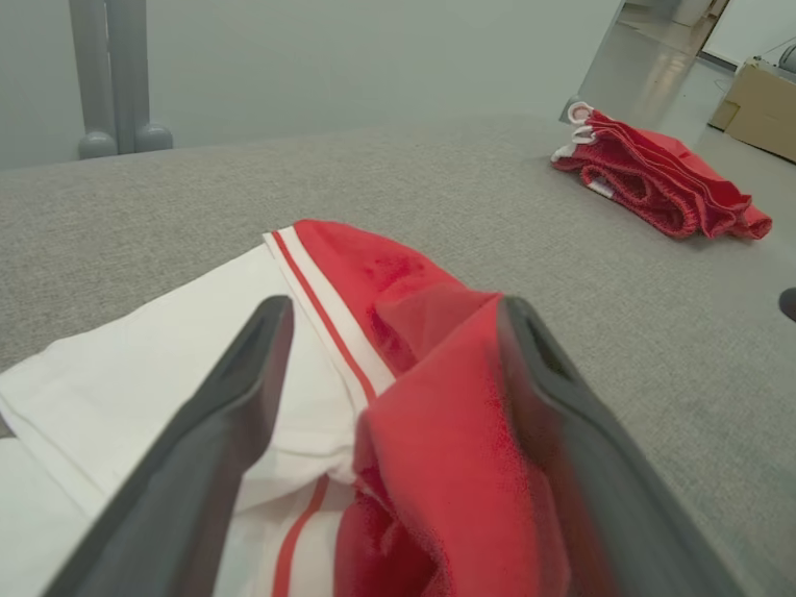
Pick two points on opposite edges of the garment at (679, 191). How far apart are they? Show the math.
Physical span ~ 18.5 cm
Edges: (577, 130), (757, 238)
Span in the image = sqrt((757 - 577)**2 + (238 - 130)**2) = 210 px
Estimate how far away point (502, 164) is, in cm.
43.1
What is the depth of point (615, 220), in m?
0.40
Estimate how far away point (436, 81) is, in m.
0.86
